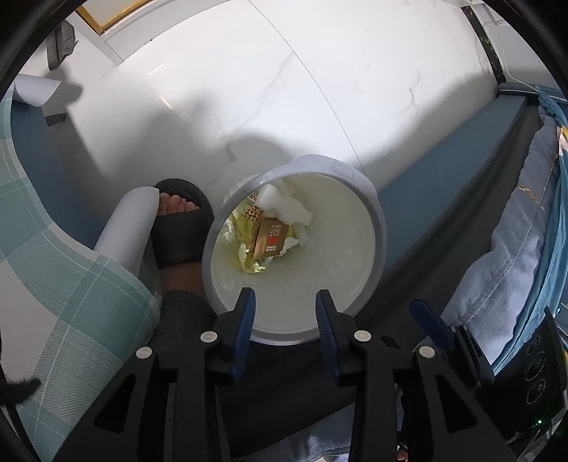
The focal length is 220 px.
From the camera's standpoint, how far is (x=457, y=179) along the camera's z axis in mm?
306

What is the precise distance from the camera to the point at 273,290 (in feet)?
1.024

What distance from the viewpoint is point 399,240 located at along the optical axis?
299 millimetres

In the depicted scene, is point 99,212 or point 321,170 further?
point 99,212

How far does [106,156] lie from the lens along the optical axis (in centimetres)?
28.1

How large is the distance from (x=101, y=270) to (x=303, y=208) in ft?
0.904

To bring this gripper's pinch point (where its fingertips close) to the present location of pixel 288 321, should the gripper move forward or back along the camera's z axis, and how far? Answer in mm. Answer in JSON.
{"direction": "forward", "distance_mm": 122}

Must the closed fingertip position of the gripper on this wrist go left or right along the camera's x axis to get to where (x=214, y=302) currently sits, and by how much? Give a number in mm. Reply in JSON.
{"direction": "left", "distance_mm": 59}

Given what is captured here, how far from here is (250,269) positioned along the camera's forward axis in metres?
0.327

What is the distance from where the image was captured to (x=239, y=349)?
0.079 metres

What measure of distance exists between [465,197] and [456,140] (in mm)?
298

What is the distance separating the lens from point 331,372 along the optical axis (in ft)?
0.241

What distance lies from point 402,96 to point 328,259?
47.6cm

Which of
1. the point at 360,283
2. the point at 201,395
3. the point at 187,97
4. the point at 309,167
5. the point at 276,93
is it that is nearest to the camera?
the point at 201,395

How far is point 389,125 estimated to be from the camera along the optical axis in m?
0.431

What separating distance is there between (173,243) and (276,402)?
0.243 metres

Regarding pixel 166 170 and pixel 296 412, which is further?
pixel 166 170

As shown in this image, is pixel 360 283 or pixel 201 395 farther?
pixel 360 283

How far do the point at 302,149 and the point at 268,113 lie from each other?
3.80 inches

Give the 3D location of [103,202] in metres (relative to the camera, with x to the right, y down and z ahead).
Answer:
(-0.343, -0.077, 0.307)

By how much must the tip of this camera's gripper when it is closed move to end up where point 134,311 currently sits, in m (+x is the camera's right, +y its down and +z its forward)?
(-0.131, 0.026, 0.024)

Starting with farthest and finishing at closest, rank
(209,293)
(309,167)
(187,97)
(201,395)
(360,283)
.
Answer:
(187,97)
(360,283)
(209,293)
(309,167)
(201,395)

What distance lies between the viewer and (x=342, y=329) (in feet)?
0.286

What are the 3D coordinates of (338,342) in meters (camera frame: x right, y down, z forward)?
(0.022, 0.040, 0.080)

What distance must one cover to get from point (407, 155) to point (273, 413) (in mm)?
611

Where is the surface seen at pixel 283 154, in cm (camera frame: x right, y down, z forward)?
(0.1, -16.6, 38.9)

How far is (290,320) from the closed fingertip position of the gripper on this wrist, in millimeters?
139
